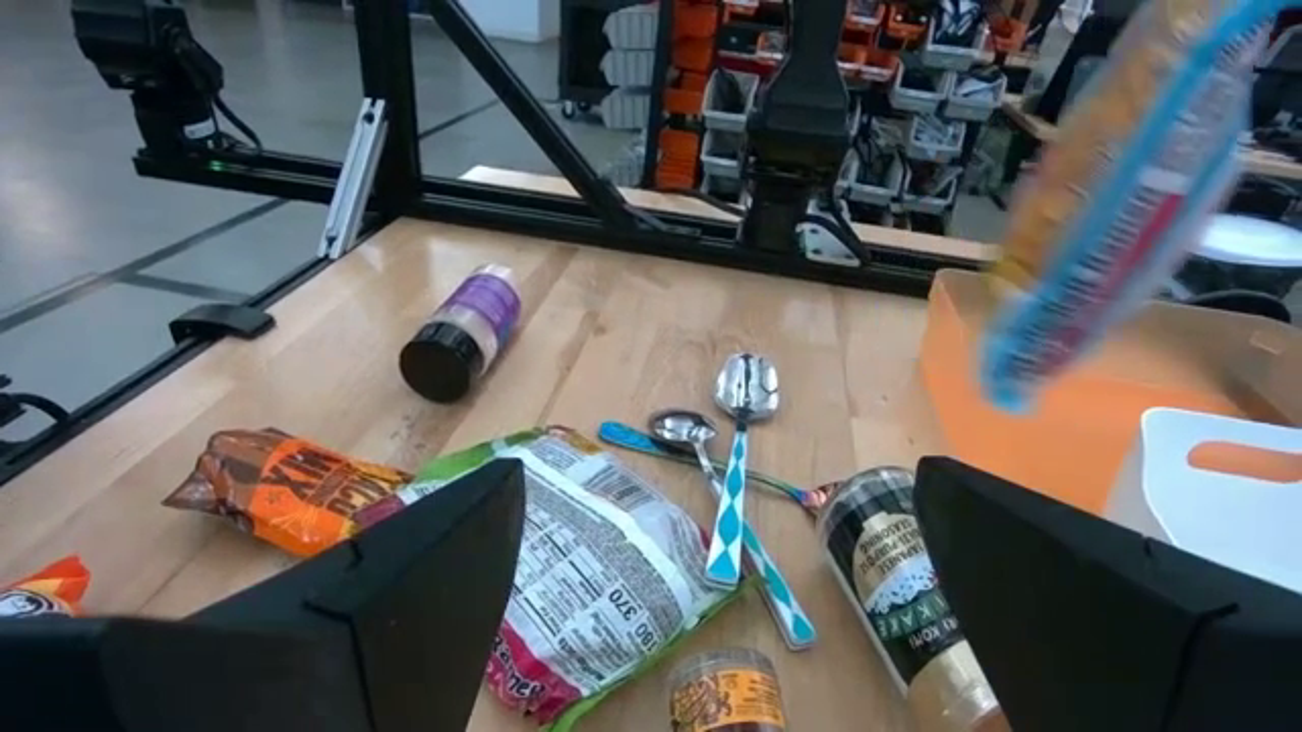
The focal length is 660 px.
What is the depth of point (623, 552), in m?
0.26
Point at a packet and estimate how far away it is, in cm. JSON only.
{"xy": [269, 480], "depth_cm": 29.7}
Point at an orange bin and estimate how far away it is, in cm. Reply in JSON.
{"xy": [1201, 358], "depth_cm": 49.4}
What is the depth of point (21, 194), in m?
2.60
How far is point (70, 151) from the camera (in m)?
3.06
